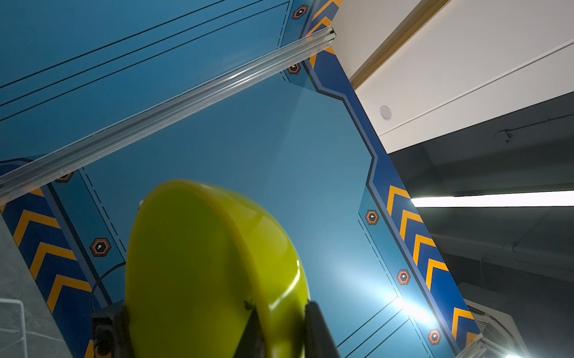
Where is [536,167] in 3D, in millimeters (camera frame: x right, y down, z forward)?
(2198, -98, 2276)

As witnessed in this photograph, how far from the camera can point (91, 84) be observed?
0.48m

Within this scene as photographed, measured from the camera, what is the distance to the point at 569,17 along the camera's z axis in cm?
103.4

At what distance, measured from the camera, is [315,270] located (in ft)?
2.43

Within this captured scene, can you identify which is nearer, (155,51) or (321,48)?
(155,51)

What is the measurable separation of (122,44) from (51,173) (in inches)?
15.76

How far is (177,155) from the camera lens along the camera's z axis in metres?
0.70

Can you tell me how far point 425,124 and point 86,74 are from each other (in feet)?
7.26

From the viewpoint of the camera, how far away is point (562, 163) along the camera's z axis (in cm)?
209.5

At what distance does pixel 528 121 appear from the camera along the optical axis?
2208 mm

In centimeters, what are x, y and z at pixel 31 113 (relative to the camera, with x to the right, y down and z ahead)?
(-46.3, -11.2, 46.0)

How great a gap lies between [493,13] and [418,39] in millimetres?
458

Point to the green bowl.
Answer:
(198, 284)

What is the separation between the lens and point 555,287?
2.24 metres

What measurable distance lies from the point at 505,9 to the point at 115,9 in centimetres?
162.1

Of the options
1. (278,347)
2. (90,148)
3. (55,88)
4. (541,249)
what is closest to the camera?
(278,347)

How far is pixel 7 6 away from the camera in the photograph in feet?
0.95

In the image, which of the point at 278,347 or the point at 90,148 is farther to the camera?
the point at 90,148
